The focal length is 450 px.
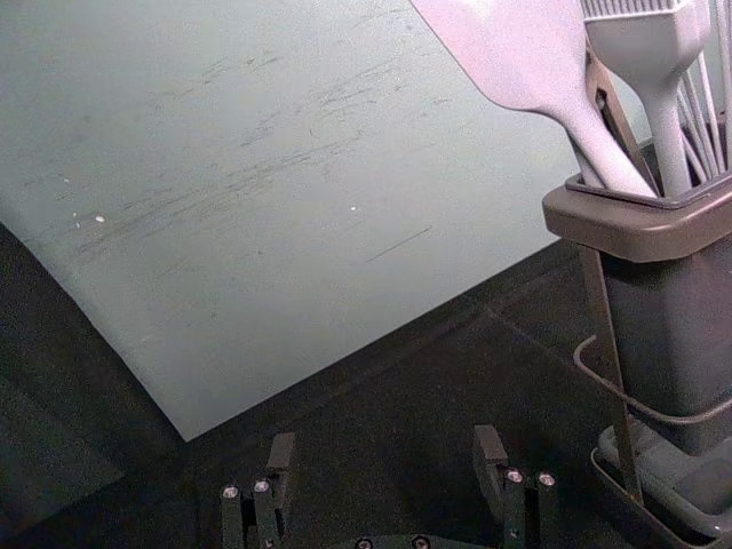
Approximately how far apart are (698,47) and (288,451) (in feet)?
0.585

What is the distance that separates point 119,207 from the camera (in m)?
0.594

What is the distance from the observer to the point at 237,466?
36.5 cm

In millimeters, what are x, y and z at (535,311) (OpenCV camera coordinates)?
(144, 38, 387)

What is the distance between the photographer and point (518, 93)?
0.142m

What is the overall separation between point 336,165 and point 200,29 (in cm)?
24.6

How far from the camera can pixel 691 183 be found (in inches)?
6.21

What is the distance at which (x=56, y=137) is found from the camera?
0.548m

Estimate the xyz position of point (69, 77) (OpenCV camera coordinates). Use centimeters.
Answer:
(-35.8, -22.8, 53.4)

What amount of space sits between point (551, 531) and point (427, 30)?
2.224 ft

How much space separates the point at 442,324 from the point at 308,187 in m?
0.341

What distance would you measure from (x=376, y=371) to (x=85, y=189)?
45.4cm

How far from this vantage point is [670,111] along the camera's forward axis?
0.141m

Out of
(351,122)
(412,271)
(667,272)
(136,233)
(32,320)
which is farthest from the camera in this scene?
(412,271)

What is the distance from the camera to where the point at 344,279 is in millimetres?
731

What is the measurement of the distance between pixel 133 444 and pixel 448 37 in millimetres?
669

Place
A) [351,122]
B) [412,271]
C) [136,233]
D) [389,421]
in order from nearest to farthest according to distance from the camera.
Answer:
1. [389,421]
2. [136,233]
3. [351,122]
4. [412,271]

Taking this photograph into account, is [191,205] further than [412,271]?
No

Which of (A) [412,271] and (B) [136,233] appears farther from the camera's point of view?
(A) [412,271]

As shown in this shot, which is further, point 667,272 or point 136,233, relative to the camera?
point 136,233

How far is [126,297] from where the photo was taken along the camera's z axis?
629mm

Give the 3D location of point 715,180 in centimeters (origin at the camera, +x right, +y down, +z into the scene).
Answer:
(10.5, -2.6, 13.4)

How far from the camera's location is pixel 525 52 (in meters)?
0.137
